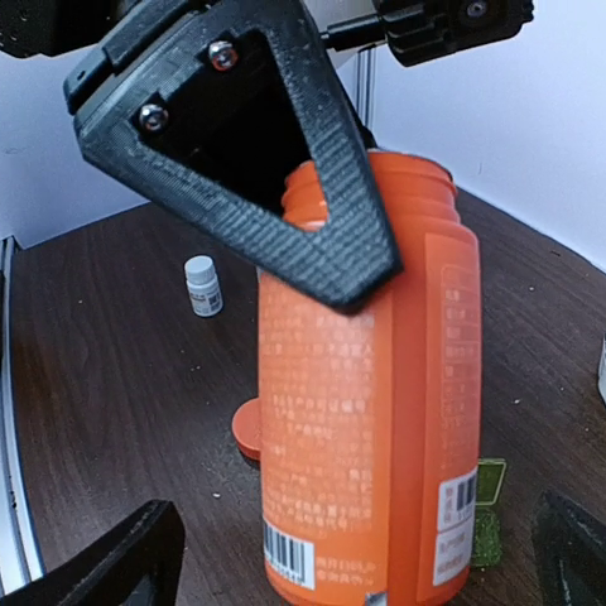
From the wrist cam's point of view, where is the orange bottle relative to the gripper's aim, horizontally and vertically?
Right 0 cm / up 4 cm.
